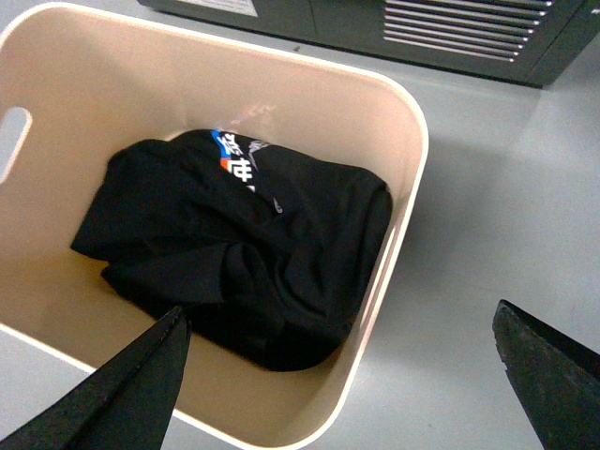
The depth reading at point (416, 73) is 19.2 in.
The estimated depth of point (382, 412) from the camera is 17.1 in.
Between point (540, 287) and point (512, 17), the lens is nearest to point (512, 17).
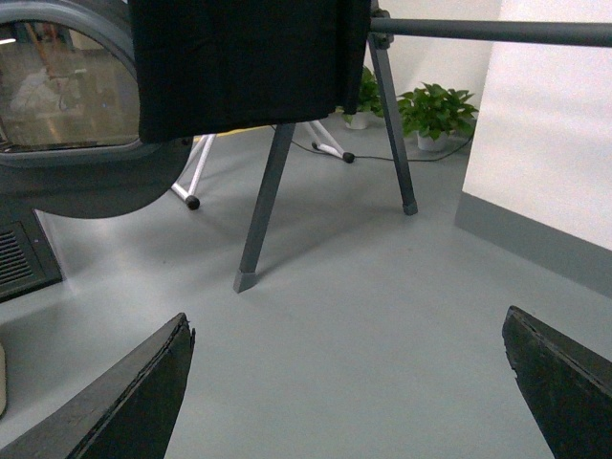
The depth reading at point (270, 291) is 38.1 in.
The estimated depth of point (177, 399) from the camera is 3.5 in.
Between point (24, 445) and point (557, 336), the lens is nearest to point (24, 445).
